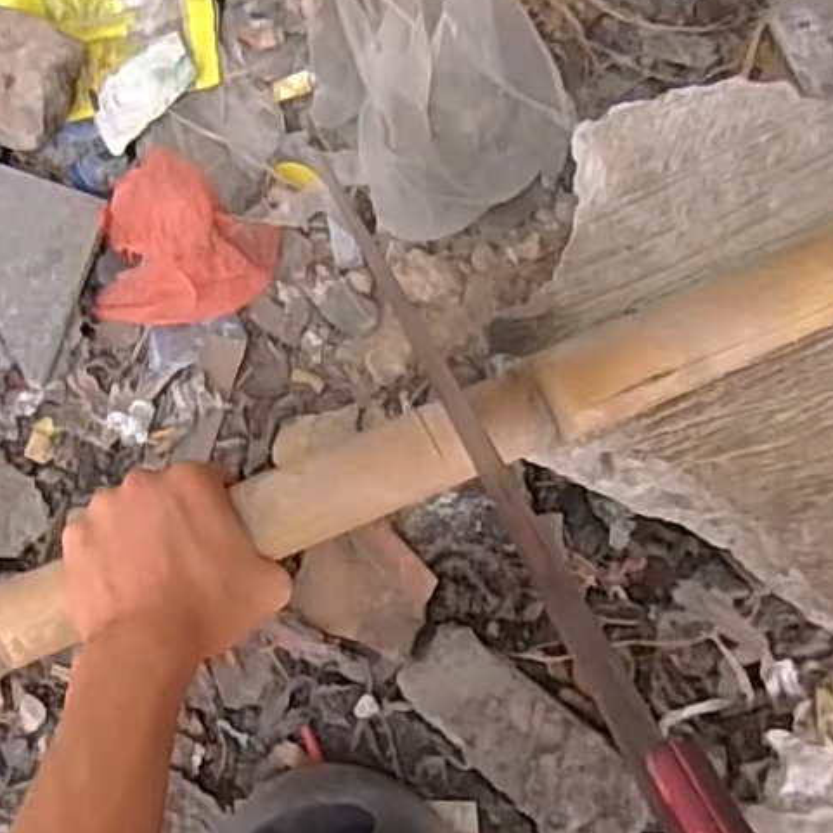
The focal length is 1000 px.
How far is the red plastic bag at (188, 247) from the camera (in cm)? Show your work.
Edge pixels: (104, 236), (282, 236)
True size ≈ 11.6 cm
Size in pixels = 282 - 104 = 178 px
Depth = focal length · true size / size in pixels = 1000 · 11.6 / 178 = 65.2 cm
